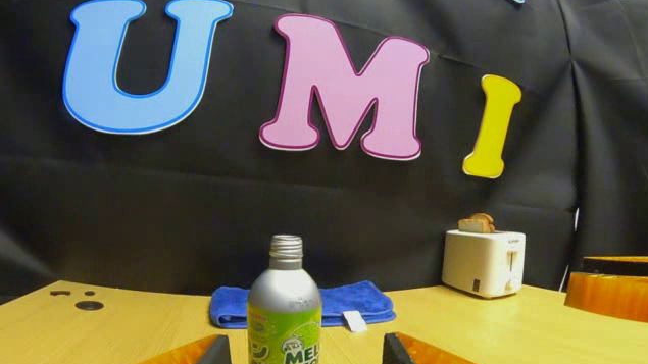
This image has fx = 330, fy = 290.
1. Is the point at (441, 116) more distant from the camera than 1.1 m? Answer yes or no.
no
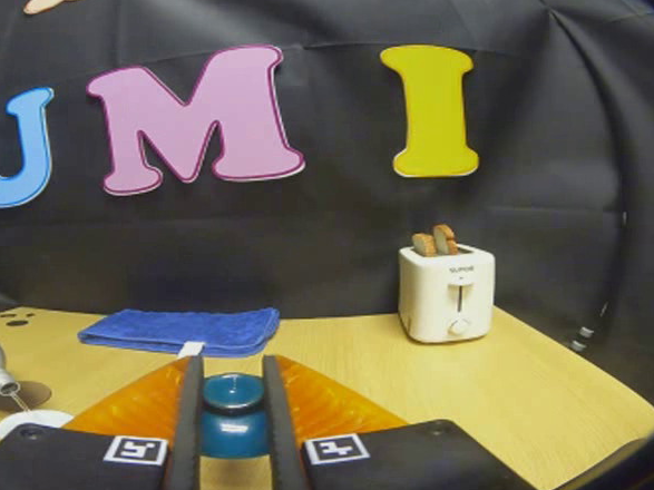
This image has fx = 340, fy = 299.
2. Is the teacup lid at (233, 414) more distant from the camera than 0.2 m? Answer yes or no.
no
